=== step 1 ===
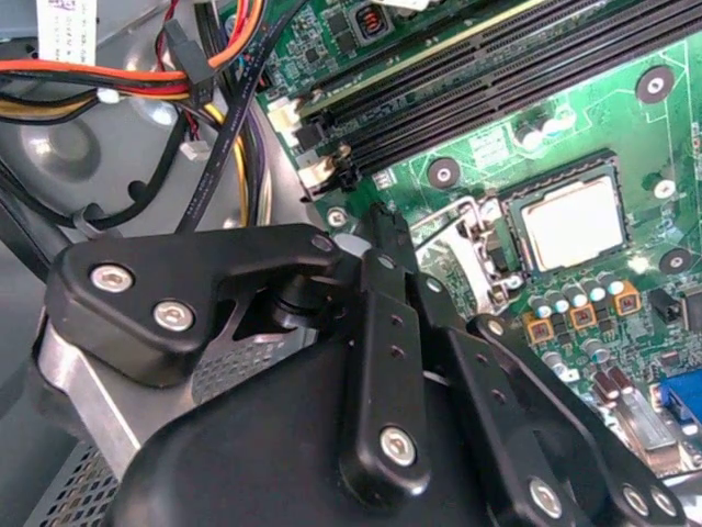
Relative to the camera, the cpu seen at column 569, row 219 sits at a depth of 6 in.
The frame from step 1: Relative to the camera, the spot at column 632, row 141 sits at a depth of 6 in.
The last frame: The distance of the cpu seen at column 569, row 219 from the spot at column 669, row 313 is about 3 in.
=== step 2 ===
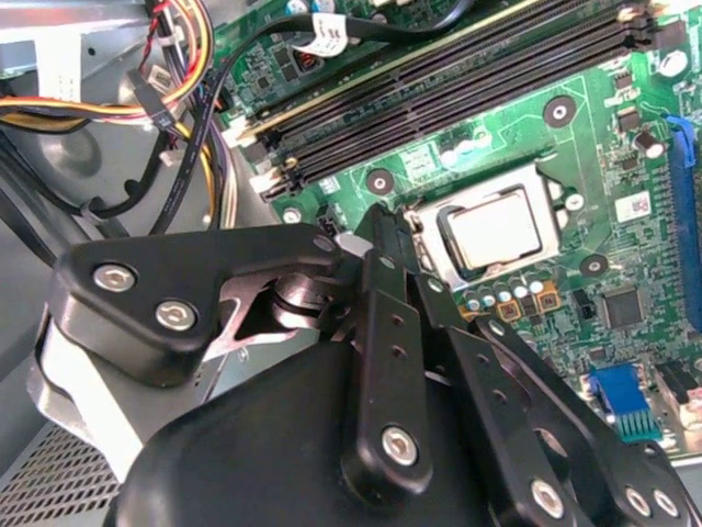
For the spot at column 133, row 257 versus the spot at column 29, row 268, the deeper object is the spot at column 29, row 268.
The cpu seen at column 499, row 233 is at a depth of 8 in.
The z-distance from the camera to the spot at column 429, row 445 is 3 in.
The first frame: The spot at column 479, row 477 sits 3 in from the camera.
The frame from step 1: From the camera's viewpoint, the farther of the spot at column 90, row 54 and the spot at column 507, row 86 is the spot at column 507, row 86.
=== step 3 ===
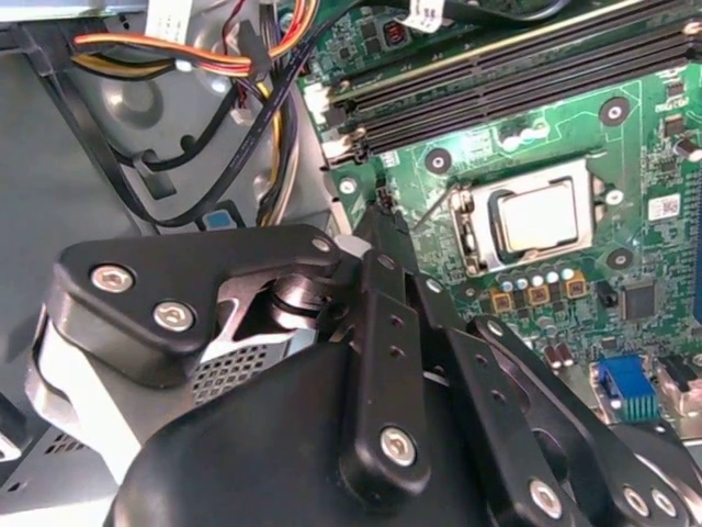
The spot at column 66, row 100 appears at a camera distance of 6 in.
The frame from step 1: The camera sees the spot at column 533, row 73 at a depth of 6 in.
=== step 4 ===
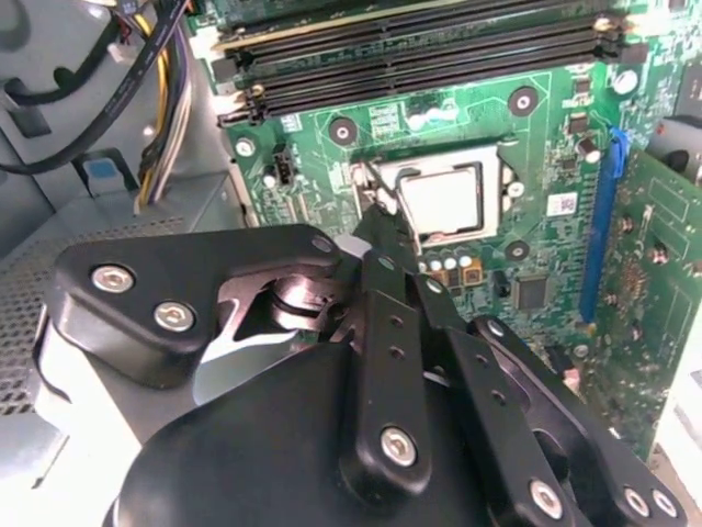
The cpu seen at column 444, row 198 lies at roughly 8 in from the camera.
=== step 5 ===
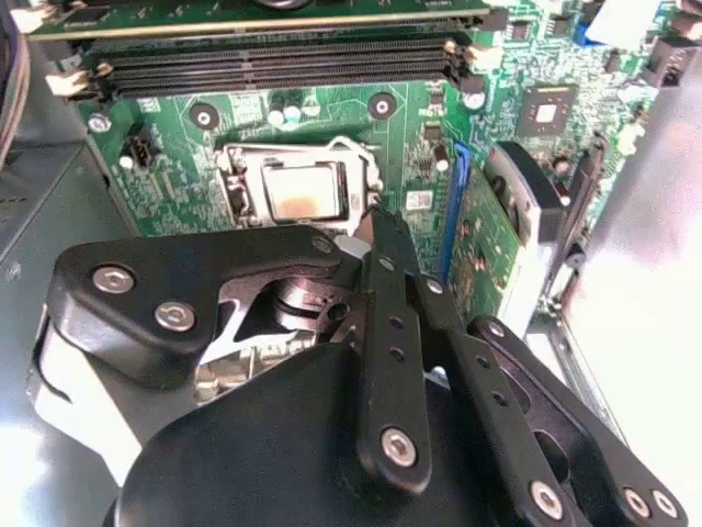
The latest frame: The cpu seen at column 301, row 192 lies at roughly 8 in from the camera.
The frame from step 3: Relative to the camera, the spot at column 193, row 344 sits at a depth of 3 in.
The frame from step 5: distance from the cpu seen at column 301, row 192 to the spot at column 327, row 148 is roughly 1 in
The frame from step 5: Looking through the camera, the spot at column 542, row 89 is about 7 in away.
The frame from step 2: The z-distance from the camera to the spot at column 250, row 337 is 4 in.
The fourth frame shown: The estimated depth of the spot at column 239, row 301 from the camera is 4 in.
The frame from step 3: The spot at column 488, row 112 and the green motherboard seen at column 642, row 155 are 3 in apart.
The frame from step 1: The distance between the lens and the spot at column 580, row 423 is 4 in.
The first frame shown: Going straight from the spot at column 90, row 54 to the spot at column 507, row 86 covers 5 in.
